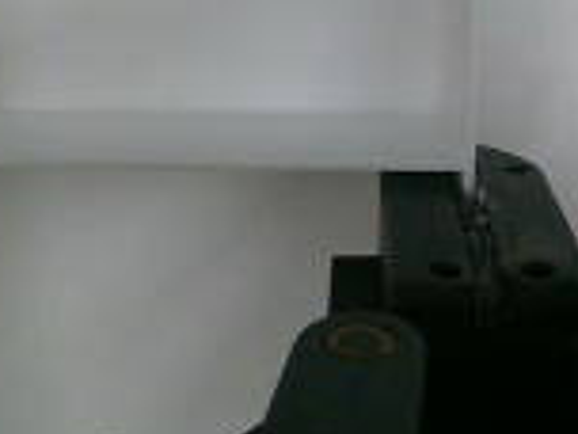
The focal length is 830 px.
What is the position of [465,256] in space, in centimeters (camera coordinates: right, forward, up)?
(2.0, 9.1, -0.4)

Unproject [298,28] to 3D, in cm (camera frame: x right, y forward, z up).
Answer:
(0.2, 17.2, 4.0)

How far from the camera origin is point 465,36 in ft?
0.451

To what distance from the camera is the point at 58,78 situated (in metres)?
0.183

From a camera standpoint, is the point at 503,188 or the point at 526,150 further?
the point at 526,150

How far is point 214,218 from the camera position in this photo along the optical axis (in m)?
0.184

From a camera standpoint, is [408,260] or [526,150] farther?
[526,150]

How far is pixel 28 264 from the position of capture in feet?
0.634

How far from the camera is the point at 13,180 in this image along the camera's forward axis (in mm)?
188

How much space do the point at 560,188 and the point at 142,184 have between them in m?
0.091

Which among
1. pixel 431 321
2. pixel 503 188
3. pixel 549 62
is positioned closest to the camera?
pixel 431 321

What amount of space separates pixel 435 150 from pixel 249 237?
0.059 metres

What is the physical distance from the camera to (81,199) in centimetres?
18.7

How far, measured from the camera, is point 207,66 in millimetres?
177

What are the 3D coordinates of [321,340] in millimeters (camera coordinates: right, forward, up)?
(3, 78, -11)

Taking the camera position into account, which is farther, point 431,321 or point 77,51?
point 77,51

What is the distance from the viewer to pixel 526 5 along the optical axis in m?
0.166

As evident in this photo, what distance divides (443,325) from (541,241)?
0.017m

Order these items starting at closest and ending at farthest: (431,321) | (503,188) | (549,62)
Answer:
(431,321) → (503,188) → (549,62)

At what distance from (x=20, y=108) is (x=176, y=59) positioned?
36 millimetres

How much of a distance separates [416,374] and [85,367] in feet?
0.459

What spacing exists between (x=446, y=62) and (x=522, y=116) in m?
0.022

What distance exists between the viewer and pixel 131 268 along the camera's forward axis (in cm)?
19.0
